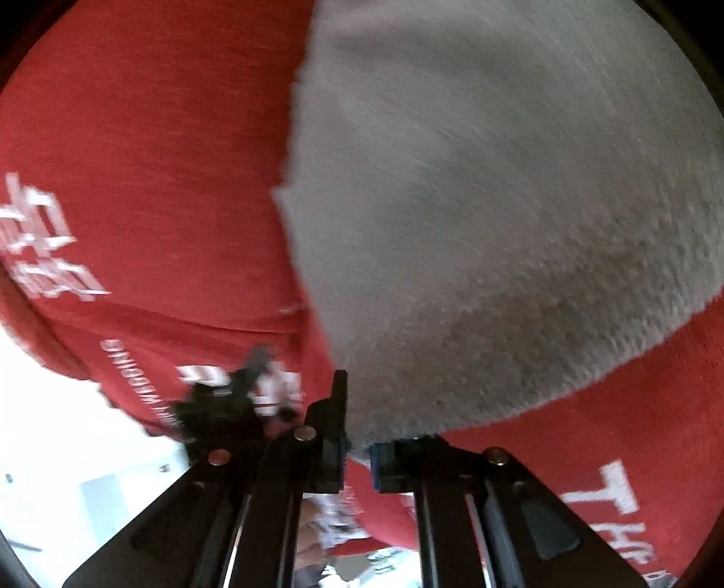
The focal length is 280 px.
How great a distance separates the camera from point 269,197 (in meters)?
0.282

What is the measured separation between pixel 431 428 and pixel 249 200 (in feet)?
0.916

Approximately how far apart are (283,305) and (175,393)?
0.362m

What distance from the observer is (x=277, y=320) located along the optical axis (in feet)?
1.505

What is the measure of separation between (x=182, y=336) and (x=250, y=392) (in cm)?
28.3

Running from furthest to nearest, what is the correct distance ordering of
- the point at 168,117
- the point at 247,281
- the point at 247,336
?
the point at 247,336, the point at 247,281, the point at 168,117

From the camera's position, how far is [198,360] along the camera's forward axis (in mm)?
437

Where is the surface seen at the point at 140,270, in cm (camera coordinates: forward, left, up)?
(25.7, 25.5, 4.5)

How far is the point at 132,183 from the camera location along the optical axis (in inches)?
7.13

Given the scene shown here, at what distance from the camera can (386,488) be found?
67 millimetres

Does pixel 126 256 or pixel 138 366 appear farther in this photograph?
pixel 138 366

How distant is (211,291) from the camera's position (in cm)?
33.0

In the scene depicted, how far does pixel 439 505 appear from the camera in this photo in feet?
0.161

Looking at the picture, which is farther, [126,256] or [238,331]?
[238,331]

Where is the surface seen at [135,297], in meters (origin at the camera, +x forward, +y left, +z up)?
(0.287, 0.292, 0.014)

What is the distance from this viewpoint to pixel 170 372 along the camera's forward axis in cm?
45.5

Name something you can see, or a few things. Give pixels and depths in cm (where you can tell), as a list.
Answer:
- red cloth (136,181): 18.2 cm
- grey garment (498,204)

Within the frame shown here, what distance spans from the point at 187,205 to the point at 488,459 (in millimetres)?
300
